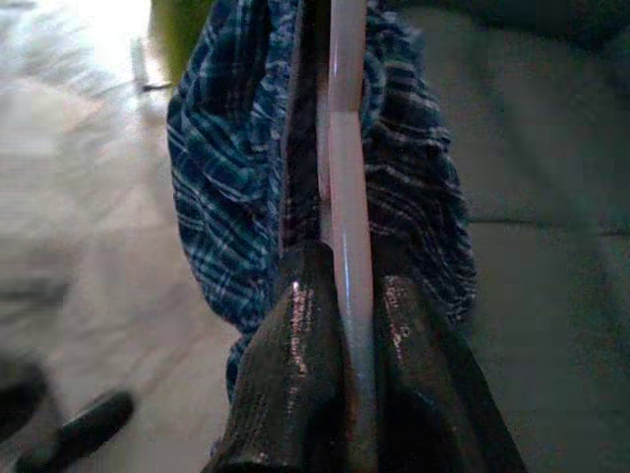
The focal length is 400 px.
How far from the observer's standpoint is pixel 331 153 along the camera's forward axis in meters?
0.08

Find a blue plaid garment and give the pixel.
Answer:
(236, 177)

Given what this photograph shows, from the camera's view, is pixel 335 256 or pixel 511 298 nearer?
pixel 335 256

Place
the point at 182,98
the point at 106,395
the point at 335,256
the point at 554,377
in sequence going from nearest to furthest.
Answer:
the point at 335,256, the point at 182,98, the point at 554,377, the point at 106,395

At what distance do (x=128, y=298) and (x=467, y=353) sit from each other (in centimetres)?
91.7

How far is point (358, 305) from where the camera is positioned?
0.222ft

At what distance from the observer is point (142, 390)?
0.76 m

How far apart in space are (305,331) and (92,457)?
82.0cm

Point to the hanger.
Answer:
(346, 247)

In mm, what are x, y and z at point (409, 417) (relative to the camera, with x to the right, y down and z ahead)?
(14, 27, 57)

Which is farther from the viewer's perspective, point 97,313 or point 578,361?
point 97,313

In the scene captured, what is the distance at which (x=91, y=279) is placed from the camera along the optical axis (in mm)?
879

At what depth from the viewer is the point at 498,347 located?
0.39 metres

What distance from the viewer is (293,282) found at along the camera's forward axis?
0.07 meters

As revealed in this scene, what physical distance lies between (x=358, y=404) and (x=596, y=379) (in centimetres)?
42.2

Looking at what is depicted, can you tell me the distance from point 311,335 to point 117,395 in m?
0.82

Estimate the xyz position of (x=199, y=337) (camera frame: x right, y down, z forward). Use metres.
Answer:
(-0.242, 0.220, 0.821)

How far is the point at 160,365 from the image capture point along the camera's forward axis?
30.92 inches

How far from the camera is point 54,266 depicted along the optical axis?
891mm
